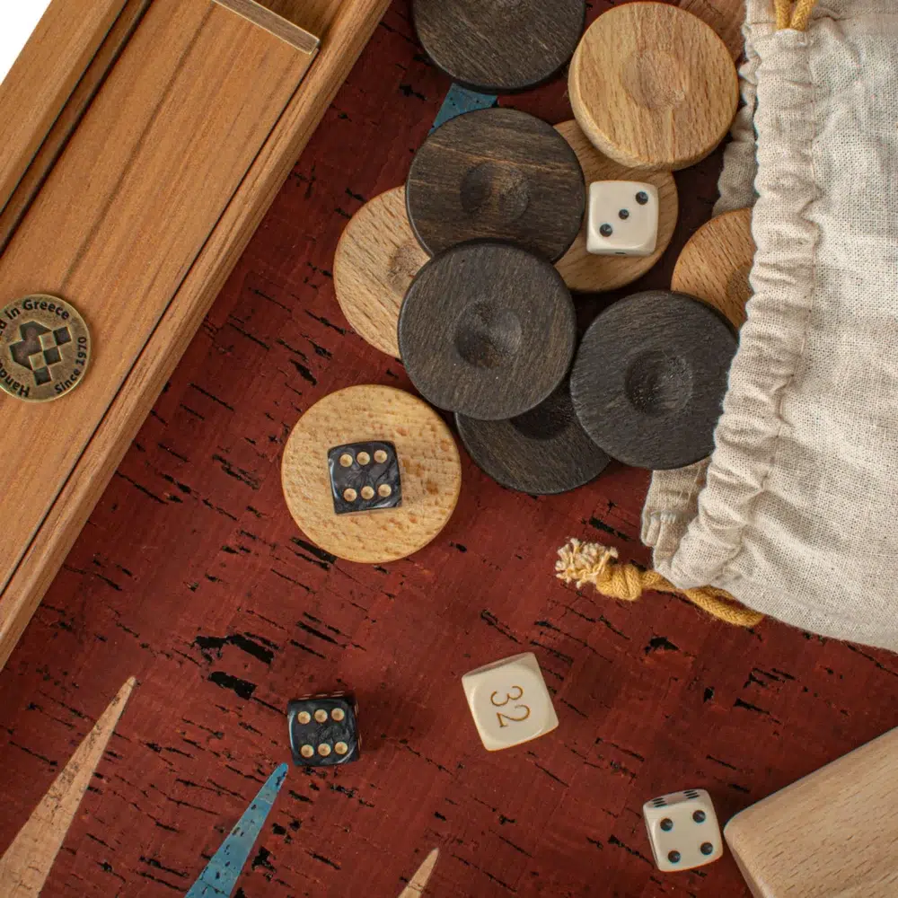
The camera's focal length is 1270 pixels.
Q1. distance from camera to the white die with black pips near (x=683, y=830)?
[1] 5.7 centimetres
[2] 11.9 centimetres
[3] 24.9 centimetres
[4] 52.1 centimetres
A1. 3

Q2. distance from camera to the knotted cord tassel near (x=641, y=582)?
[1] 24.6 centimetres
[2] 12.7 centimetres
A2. 1

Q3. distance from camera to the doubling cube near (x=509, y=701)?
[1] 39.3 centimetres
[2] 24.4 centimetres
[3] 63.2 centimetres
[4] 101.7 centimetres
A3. 2

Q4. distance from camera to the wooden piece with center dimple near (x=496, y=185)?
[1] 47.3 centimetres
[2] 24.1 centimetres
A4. 2

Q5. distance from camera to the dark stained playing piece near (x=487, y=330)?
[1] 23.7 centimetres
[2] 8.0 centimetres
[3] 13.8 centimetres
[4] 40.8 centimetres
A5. 1

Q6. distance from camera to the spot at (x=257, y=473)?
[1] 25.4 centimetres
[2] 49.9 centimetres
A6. 1

